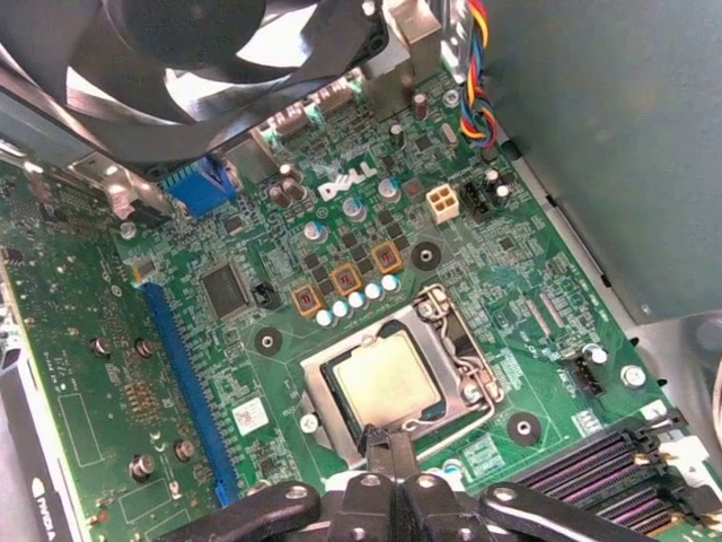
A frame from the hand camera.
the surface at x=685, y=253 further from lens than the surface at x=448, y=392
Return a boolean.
false
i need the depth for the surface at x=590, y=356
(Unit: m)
0.158 metres, roughly.
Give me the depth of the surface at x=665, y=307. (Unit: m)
The depth is 0.150 metres.
